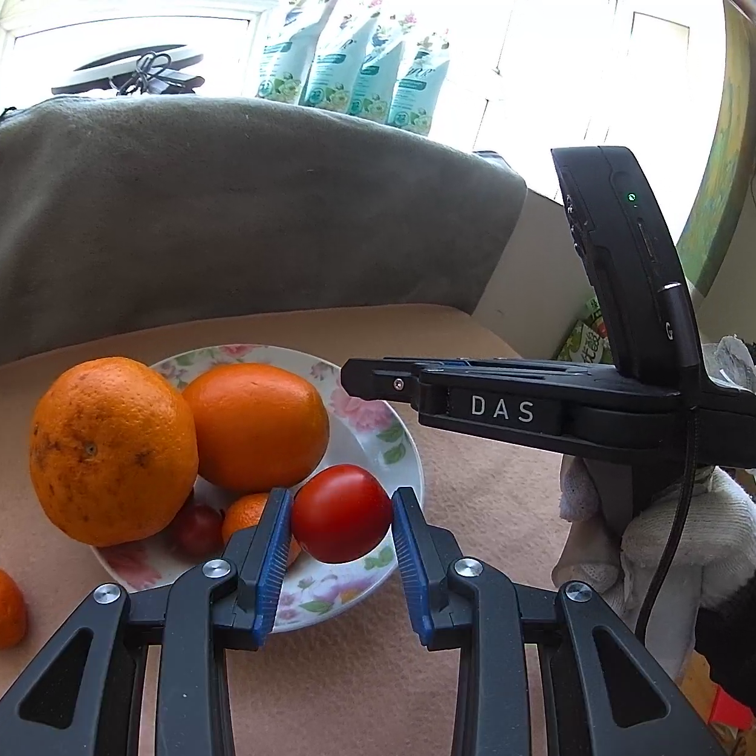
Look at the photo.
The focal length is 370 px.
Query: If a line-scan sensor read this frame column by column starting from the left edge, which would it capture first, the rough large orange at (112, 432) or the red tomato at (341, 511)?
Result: the rough large orange
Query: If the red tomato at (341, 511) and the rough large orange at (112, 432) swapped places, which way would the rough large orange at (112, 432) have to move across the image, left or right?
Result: right
